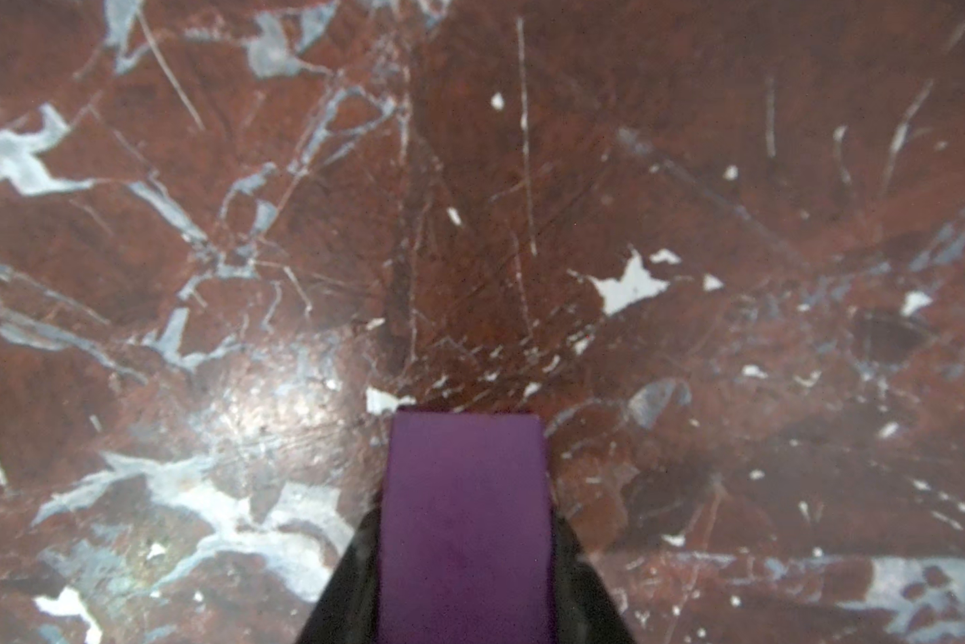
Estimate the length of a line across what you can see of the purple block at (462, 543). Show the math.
Real size ~ 2.9 cm
Endpoints: (380, 543), (551, 543)
Apparent size = 551 - 380 = 171 px
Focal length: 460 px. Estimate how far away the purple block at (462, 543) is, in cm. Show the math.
Depth = focal length * real size / apparent size = 460 * 2.9 / 171 = 7.8 cm
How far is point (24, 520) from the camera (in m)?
0.10
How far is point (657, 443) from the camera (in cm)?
9.1
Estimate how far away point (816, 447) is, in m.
0.09
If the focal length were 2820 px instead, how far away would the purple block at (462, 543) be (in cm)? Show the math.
Depth = focal length * real size / apparent size = 2820 * 2.9 / 171 = 47.8 cm
